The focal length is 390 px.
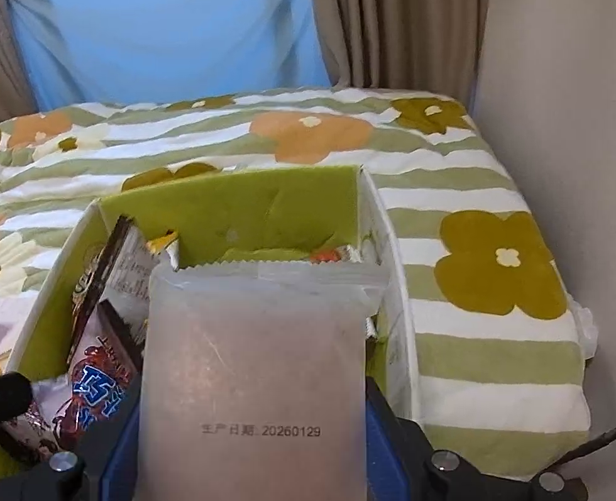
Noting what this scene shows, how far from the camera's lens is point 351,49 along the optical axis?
3.883 ft

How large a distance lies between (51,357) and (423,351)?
1.561 feet

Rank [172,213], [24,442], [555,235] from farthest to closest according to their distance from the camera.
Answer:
1. [555,235]
2. [172,213]
3. [24,442]

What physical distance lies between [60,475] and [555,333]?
2.197 feet

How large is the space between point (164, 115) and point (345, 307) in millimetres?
1165

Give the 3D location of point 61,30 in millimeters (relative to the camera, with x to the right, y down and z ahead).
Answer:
(-936, -929, 1132)

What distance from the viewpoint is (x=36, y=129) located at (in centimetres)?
105.5

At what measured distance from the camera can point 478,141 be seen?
3.044 ft

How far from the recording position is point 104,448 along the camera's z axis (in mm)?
72

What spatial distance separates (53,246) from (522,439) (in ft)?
3.30

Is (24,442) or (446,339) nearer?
(24,442)

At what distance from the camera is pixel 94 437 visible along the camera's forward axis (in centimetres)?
7.6

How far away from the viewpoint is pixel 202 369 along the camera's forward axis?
99mm

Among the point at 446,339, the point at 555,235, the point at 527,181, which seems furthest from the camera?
the point at 527,181

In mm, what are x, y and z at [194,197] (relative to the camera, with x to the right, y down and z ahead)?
(-100, -49, 333)

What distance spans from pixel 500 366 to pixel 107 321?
52.3 centimetres

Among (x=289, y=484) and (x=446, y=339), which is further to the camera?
(x=446, y=339)

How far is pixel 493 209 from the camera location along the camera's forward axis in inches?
28.59

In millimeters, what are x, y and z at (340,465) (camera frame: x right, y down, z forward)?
(11, 60, 97)

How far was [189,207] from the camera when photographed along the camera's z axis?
33.7cm

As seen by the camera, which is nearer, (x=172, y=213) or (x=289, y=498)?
(x=289, y=498)

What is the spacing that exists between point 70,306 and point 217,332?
220 millimetres

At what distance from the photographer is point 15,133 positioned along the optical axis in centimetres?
102.0
